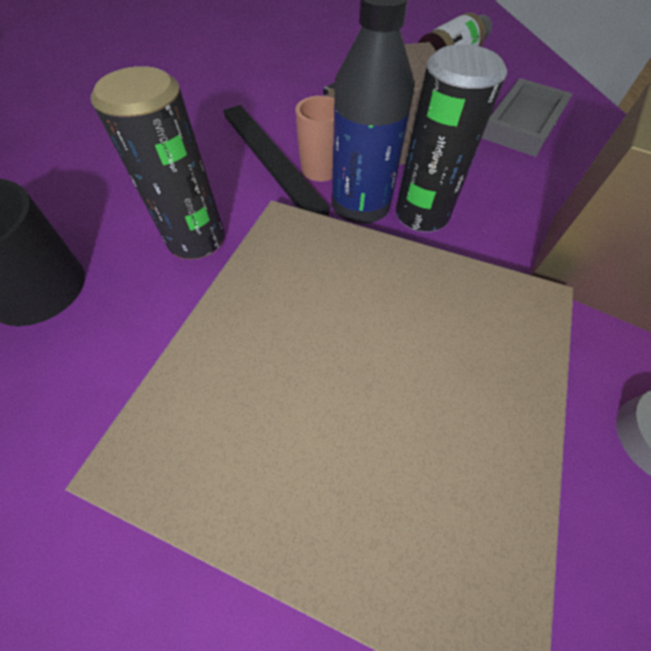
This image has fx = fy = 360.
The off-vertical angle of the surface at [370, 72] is 28°.
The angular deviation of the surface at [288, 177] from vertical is 89°.
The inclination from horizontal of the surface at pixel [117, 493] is 0°.
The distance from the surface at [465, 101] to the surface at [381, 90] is 5.7 cm.
